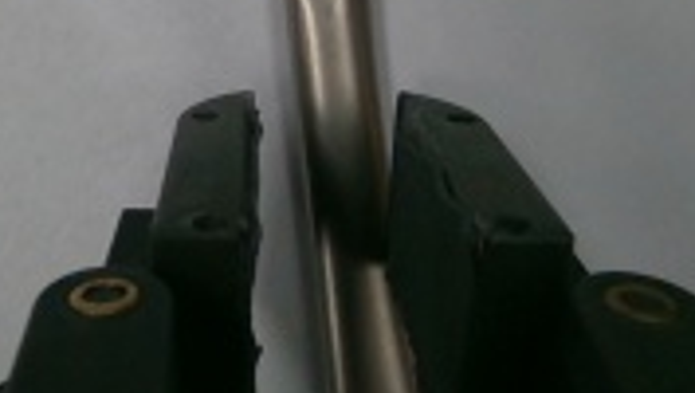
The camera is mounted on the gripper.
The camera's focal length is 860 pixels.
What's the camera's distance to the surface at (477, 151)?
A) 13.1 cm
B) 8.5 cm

B)

